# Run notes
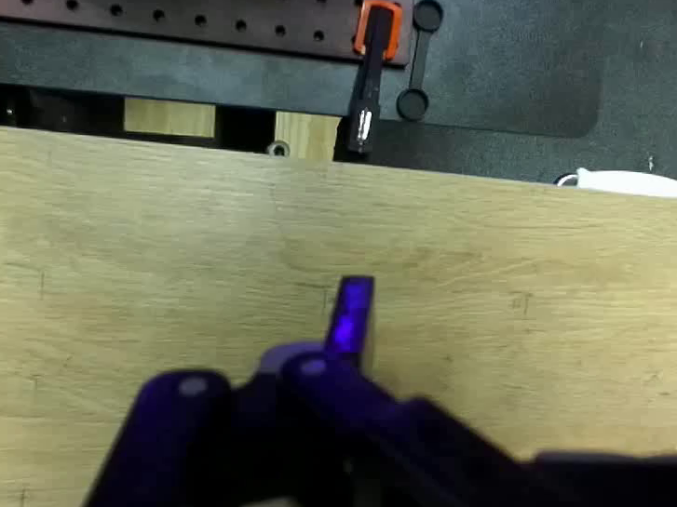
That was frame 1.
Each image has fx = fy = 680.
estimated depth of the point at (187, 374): 11.2 centimetres
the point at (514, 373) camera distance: 42.3 centimetres
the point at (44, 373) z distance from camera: 39.0 centimetres
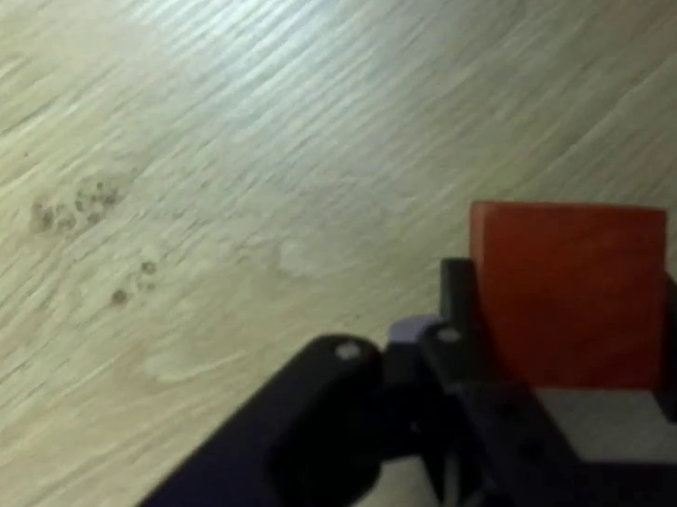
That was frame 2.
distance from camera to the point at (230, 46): 19.1 centimetres
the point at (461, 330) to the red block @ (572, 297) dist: 3.1 centimetres
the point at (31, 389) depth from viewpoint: 20.6 centimetres
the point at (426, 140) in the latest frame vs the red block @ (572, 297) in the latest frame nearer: the red block @ (572, 297) in the latest frame
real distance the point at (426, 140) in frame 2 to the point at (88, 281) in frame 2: 10.3 centimetres
